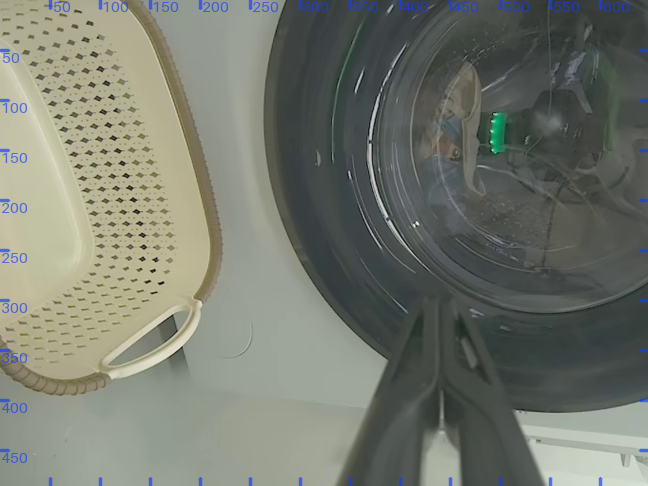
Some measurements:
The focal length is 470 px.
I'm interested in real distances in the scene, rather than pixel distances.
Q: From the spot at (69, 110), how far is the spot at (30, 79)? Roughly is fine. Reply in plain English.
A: The straight-line distance between the spot at (69, 110) and the spot at (30, 79) is 3 cm.
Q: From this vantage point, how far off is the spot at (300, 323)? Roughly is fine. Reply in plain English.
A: In camera coordinates, the spot at (300, 323) has a depth of 47 cm.
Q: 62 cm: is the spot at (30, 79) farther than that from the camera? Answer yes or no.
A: no
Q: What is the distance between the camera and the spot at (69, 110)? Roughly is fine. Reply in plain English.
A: The distance between the camera and the spot at (69, 110) comes out to 42 cm.
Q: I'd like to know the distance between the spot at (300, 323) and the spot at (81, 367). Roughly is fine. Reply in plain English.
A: The spot at (81, 367) lies at a distance from the spot at (300, 323) of about 18 cm.
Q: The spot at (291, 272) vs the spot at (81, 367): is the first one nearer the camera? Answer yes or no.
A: no
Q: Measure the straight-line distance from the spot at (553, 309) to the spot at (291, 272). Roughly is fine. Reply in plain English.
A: The actual distance between the spot at (553, 309) and the spot at (291, 272) is close to 24 cm.
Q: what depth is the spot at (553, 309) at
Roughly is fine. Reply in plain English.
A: The distance from the camera to the spot at (553, 309) is 37 cm.
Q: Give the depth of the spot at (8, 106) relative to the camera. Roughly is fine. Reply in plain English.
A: Along the camera's viewing axis, the spot at (8, 106) is 41 cm out.
